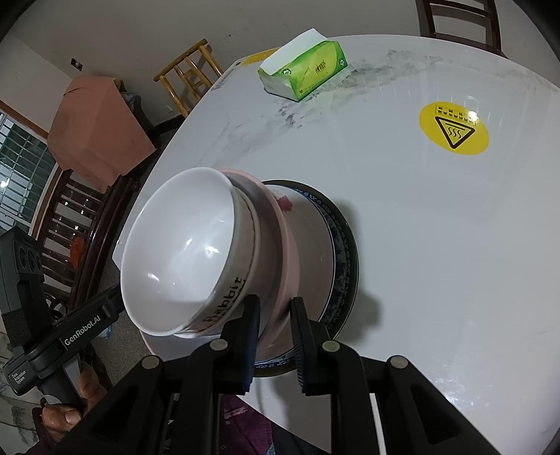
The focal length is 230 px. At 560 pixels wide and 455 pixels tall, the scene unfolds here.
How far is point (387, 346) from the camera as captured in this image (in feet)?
0.51

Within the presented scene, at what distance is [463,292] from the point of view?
5.47 inches

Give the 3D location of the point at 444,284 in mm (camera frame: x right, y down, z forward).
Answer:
(142, 46, 151)

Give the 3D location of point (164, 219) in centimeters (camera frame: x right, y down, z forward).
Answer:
(-9.1, -0.7, 16.2)

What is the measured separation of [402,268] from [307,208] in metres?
0.10

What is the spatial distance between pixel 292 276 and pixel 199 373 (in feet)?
0.25

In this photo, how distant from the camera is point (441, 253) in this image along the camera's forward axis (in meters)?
0.16

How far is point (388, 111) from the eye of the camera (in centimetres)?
24.7

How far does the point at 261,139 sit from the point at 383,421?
353mm

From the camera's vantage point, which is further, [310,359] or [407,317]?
[407,317]

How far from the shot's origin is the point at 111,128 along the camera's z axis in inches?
57.78

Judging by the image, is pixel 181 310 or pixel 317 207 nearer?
pixel 181 310

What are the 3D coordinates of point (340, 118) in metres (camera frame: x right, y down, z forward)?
(0.084, -0.150, 0.276)

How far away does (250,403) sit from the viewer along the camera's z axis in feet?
0.59

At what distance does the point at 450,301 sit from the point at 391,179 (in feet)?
0.44

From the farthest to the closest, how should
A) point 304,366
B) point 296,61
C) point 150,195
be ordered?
point 150,195 → point 296,61 → point 304,366

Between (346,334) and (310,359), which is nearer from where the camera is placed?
(310,359)

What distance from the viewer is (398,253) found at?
18.2 cm

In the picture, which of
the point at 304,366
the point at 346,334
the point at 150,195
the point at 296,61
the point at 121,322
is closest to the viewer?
the point at 304,366

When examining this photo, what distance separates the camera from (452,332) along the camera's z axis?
13.1 centimetres

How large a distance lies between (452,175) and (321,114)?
0.20 meters

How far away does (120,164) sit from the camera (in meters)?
1.69

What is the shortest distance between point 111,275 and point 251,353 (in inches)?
88.95
